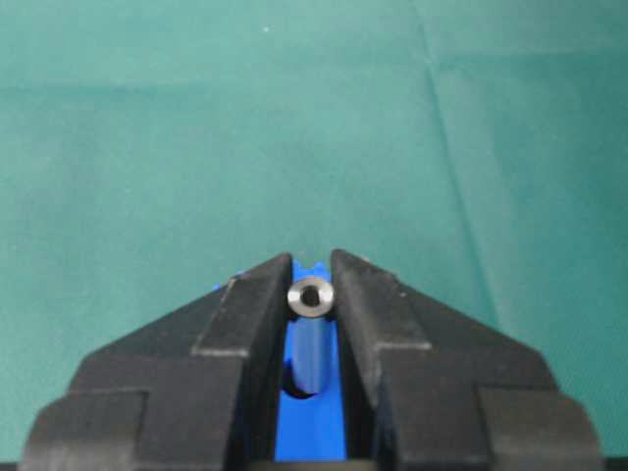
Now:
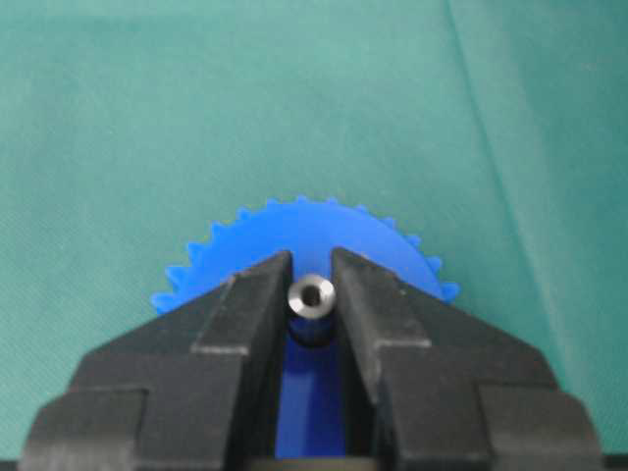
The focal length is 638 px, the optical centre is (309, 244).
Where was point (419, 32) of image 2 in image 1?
[404, 102]
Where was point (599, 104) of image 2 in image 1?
[562, 170]
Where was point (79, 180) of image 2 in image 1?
[101, 233]
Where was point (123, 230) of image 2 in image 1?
[138, 278]
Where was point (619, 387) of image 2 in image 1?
hidden
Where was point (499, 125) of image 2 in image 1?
[473, 188]
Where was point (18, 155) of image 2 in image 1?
[47, 210]
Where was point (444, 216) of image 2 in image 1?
[421, 270]
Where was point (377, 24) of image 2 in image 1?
[366, 94]
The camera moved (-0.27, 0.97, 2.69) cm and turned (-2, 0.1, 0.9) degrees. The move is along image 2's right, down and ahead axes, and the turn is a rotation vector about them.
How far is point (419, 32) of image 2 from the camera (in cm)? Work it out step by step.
Same point in image 1: (404, 102)
Lens distortion: small
Corrected for the turn = (404, 102) rotated by (2, -0.1, -0.9) degrees = (401, 77)
Parallax in y = 77 - 32 = 45 px
Pixels from centre = 77 - 244 = -167 px
Depth = (focal length * move down - pixels from centre * move ahead) / parallax = (638 * 0.97 - (-167) * 2.69) / 45 = (618.86 - (-449.23)) / 45 = 1068.09 / 45 = 23.7 cm
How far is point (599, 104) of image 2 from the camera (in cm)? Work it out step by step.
Same point in image 1: (562, 170)
Lens distortion: small
Corrected for the turn = (562, 170) rotated by (2, -0.1, -0.9) degrees = (561, 143)
Parallax in y = 143 - 104 = 39 px
Pixels from centre = 143 - 244 = -101 px
Depth = (focal length * move down - pixels from centre * move ahead) / parallax = (638 * 0.97 - (-101) * 2.69) / 39 = (618.86 - (-271.69)) / 39 = 890.55 / 39 = 22.8 cm
